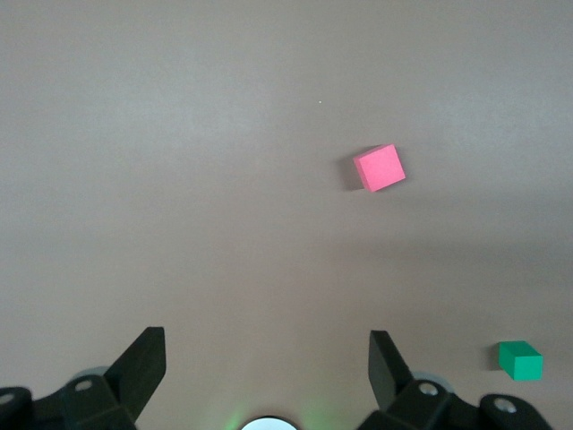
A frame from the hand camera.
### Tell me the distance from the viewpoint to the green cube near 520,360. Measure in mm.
Roughly 629 millimetres from the viewpoint.

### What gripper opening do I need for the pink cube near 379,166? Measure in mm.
66 millimetres or so.

